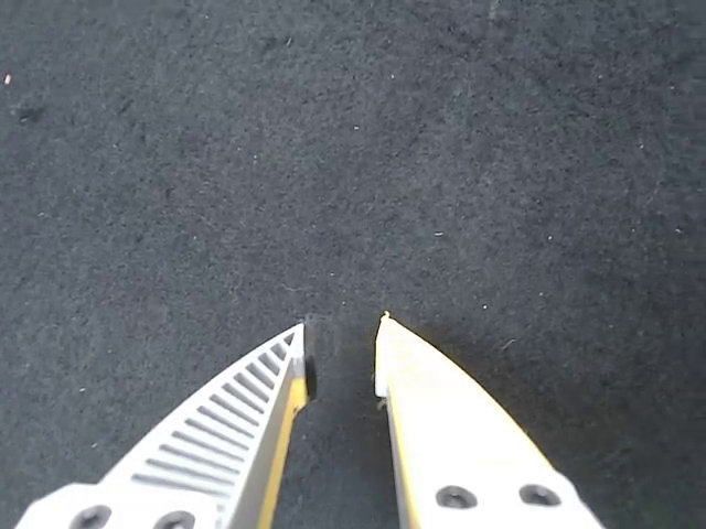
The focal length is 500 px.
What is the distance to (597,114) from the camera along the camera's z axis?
0.519 ft

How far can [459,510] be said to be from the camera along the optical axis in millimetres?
72

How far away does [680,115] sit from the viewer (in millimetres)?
157

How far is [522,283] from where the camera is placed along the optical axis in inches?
5.89

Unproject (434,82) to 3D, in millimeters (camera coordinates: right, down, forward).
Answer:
(30, -57, 163)

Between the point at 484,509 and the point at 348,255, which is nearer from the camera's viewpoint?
the point at 484,509

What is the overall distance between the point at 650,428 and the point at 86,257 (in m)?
0.174

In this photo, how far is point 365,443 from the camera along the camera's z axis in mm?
144

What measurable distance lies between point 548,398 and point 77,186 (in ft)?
0.518

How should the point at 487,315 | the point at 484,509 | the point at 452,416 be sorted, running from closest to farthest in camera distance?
the point at 484,509, the point at 452,416, the point at 487,315

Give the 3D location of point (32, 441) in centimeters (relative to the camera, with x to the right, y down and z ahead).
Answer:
(-9.2, 5.4, 14.9)

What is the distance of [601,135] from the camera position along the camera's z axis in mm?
157

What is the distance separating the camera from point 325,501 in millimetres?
142

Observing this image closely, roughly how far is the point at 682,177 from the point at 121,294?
17.5 centimetres

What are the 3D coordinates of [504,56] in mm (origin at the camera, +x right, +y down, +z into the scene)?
(53, -65, 163)

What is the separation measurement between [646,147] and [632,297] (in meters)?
0.047

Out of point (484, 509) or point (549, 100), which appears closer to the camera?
point (484, 509)

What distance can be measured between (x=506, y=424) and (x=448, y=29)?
5.08 inches

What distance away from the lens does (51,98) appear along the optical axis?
6.59 inches

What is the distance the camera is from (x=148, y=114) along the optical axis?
6.50 inches

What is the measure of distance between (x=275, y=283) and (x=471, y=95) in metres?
0.087

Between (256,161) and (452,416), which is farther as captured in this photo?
(256,161)

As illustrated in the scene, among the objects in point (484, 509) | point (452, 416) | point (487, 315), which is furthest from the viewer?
point (487, 315)
